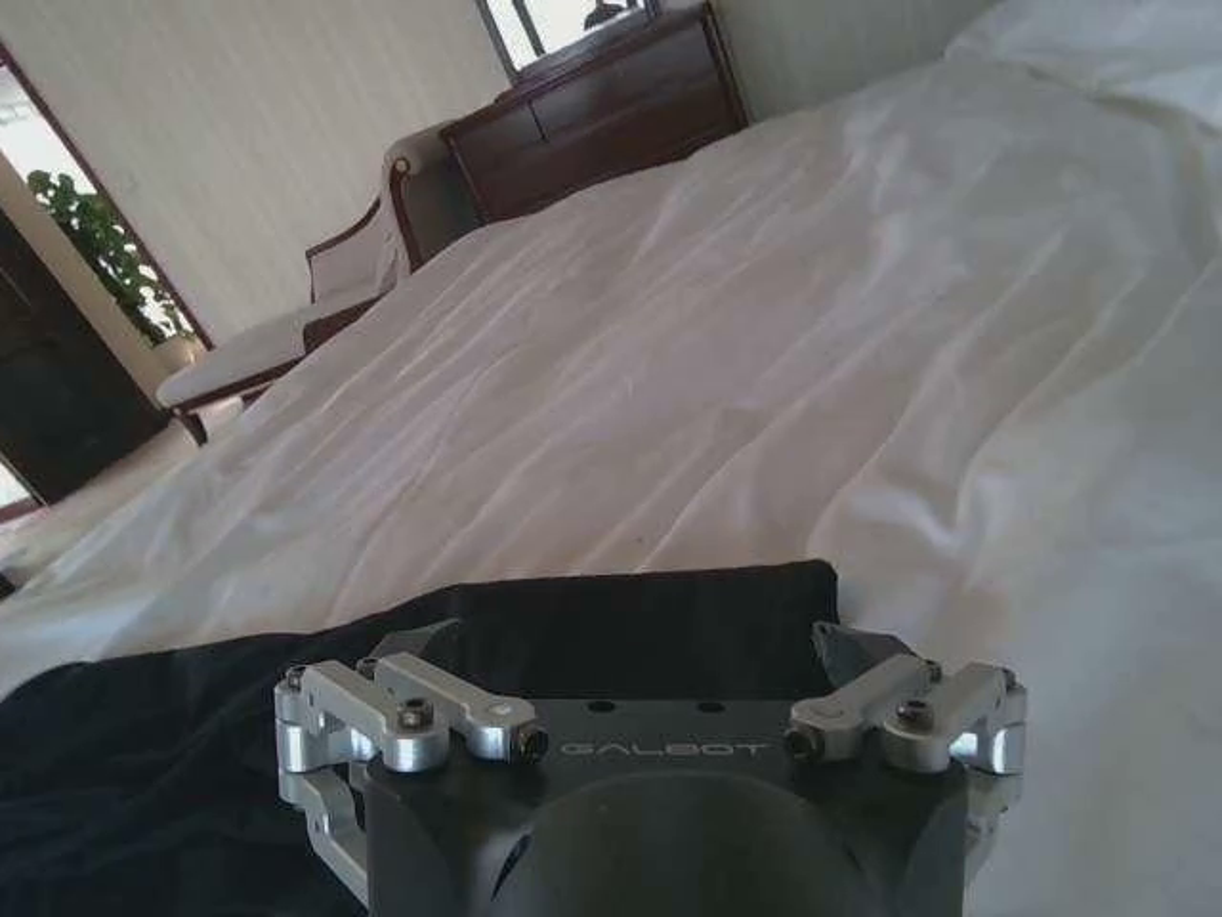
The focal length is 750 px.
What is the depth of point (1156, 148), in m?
0.574
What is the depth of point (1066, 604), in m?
0.267
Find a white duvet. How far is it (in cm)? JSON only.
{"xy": [898, 339], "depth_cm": 48.8}
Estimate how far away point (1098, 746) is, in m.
0.227
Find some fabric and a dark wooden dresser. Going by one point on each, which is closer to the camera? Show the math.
Fabric: at (1152, 52), depth ≈ 70.8 cm
Dark wooden dresser: at (638, 104), depth ≈ 283.4 cm
Depths: 70.8 < 283.4
Closer: fabric
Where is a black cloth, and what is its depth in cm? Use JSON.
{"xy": [142, 807], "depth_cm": 35.8}
